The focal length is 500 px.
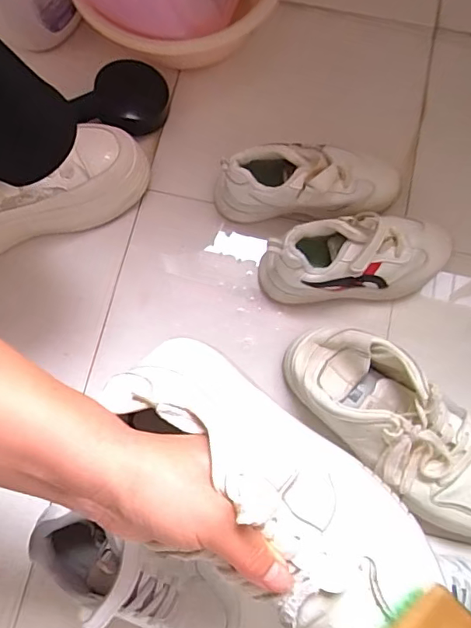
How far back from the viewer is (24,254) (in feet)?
1.750

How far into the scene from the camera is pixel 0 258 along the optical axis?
0.528 m

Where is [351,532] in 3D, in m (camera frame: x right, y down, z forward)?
(0.063, 0.120, 0.274)

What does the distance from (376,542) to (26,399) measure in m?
0.202

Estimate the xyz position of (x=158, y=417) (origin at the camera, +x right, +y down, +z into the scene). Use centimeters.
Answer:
(-4.4, 5.8, 28.2)

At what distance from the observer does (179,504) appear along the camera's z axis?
0.246 metres

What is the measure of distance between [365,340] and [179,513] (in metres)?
0.267

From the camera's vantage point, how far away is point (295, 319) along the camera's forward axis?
1.686 feet

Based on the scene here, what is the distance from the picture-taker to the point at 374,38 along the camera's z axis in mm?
607

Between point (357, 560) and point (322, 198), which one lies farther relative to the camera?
point (322, 198)

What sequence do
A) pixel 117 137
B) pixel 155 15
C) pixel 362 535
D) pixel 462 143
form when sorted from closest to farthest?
pixel 362 535 < pixel 155 15 < pixel 117 137 < pixel 462 143

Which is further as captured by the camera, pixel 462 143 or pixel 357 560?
pixel 462 143

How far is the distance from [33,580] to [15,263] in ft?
1.019

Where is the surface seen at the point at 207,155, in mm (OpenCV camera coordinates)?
(-31, -181, 571)

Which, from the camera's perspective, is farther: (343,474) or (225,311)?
(225,311)

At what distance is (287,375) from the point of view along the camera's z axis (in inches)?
18.66

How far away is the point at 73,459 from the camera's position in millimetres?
248

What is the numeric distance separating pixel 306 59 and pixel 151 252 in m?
0.326

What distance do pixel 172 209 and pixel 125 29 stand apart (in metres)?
0.184

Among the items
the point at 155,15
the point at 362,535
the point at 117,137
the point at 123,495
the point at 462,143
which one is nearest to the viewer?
the point at 123,495

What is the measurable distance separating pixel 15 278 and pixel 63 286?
0.049m

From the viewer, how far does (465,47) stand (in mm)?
602

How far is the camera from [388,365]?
460 mm
